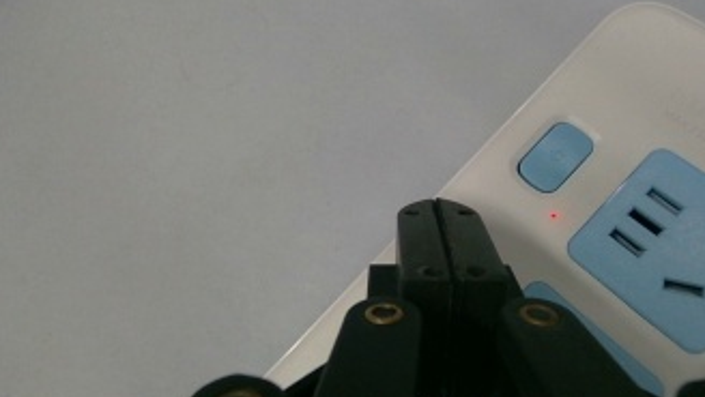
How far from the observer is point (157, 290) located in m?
0.167

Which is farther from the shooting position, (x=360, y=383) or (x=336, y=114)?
(x=336, y=114)

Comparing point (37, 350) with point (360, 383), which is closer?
point (360, 383)

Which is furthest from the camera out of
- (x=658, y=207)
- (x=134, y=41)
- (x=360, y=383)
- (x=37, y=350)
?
(x=134, y=41)

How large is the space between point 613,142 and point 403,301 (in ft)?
0.228

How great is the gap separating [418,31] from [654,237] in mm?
104

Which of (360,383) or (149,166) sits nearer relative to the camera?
(360,383)

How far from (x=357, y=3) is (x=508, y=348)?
0.147 meters

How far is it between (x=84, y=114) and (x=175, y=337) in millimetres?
106

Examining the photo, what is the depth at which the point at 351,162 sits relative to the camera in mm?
157

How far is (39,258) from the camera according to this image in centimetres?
18.7

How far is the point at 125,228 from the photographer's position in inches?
7.03

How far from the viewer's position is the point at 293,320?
14.8 cm

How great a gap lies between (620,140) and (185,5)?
0.587 feet

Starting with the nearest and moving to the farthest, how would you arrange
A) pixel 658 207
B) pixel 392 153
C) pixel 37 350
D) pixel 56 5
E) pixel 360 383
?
pixel 360 383 → pixel 658 207 → pixel 392 153 → pixel 37 350 → pixel 56 5

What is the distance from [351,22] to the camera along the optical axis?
17.4 centimetres

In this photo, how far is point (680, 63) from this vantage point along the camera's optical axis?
10.5 cm

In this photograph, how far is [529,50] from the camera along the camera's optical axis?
5.83 inches

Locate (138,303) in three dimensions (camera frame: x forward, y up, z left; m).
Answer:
(0.168, -0.037, 0.074)

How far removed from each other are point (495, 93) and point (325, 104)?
0.192 feet

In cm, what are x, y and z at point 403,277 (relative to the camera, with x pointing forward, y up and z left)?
(7.6, -1.3, -0.8)

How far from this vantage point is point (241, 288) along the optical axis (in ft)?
0.514

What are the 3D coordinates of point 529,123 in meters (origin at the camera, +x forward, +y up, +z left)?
(0.113, 0.019, -0.044)
